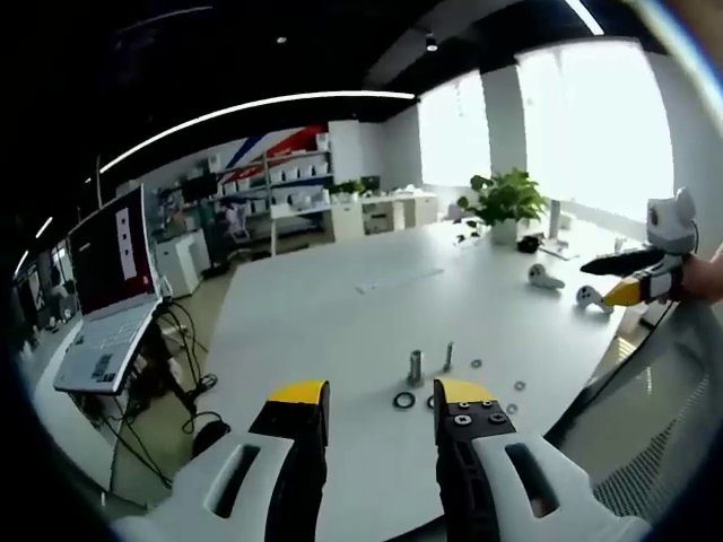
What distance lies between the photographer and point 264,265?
100.7cm

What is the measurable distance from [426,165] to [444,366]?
4457 millimetres

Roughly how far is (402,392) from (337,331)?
229 mm

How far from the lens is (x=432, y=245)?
3.462 ft

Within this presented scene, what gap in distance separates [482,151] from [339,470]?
144.86 inches

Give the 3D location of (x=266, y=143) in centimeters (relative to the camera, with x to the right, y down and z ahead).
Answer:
(-258.4, -306.5, 446.2)

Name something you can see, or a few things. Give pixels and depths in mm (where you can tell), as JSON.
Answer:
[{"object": "white desk", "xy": [328, 328], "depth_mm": 544}, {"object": "laptop", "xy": [104, 297]}, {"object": "short metal cylinder", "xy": [416, 365], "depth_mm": 346}, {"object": "dark washer", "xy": [403, 401], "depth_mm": 339}, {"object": "thin stud", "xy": [449, 357], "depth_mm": 377}]

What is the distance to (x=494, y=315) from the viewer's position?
52.2 cm

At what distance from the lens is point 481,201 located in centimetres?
98.5

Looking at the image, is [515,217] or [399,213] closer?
[515,217]

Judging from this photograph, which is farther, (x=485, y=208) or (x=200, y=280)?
(x=200, y=280)

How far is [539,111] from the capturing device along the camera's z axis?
1.678m

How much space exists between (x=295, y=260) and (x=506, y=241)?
98.5cm

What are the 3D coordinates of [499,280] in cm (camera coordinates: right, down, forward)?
(38.2, 1.1, 68.5)

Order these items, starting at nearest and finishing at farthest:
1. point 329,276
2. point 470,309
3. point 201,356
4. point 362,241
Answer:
point 470,309
point 329,276
point 362,241
point 201,356

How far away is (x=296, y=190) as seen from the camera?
4932 millimetres

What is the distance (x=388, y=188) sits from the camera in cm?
560.8

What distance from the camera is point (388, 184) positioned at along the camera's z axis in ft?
18.294
